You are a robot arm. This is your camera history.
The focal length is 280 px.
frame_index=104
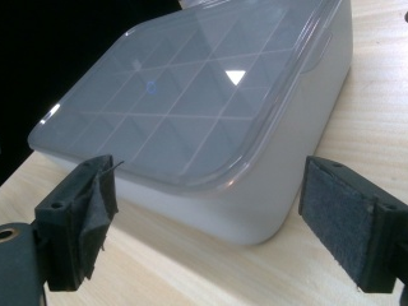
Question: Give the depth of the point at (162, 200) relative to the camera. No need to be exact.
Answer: 8 inches.

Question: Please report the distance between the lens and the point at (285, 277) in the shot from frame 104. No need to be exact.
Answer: 7 inches.

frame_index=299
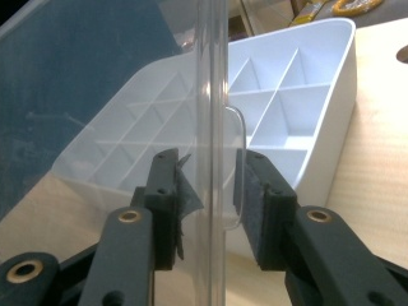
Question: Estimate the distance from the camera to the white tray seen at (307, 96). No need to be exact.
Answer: 11 inches.

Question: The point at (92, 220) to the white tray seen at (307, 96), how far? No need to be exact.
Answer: 9 inches.

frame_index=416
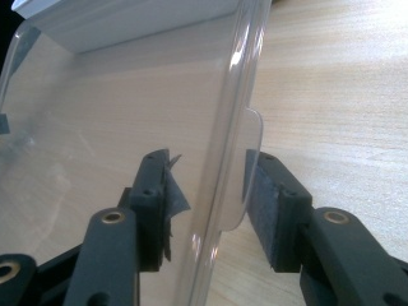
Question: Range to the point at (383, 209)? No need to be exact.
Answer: 4 inches.

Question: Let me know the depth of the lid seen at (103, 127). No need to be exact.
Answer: 9 inches.

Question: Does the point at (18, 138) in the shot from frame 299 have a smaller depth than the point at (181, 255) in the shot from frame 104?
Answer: No.

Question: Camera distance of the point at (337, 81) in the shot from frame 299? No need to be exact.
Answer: 8 inches.

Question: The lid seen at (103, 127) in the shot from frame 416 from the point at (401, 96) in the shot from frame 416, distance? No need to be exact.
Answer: 8 inches.

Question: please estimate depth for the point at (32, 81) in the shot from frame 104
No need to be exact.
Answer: 27 inches.

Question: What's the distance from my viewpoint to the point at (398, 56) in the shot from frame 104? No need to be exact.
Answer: 10 inches.

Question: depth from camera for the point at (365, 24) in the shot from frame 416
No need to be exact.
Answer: 6 inches.

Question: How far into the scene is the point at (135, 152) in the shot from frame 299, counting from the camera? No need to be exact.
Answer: 7 inches.

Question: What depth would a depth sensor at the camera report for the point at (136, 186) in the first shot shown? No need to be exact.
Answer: 8 inches.

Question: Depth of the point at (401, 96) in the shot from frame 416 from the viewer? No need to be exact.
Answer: 5 inches.

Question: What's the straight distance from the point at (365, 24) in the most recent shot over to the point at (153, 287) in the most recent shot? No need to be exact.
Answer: 6 inches.

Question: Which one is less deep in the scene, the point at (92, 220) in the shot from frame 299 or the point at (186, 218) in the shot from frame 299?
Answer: The point at (186, 218) in the shot from frame 299.

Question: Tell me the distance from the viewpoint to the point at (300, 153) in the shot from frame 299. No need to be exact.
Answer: 8 inches.

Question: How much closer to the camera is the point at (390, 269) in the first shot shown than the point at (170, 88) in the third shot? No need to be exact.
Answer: 5 inches.

